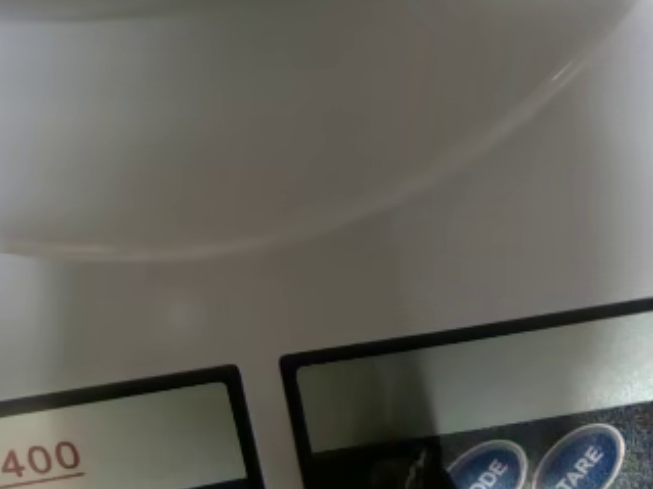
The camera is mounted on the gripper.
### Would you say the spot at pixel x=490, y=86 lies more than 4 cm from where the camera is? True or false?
True.

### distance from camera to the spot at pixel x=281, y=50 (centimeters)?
About 8.4 cm.

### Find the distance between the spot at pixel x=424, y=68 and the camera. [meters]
About 0.084 m.

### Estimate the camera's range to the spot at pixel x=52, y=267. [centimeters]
About 8.7 cm.

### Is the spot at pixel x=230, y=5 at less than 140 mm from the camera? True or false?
True.

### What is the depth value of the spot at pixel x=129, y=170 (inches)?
About 3.4 in.

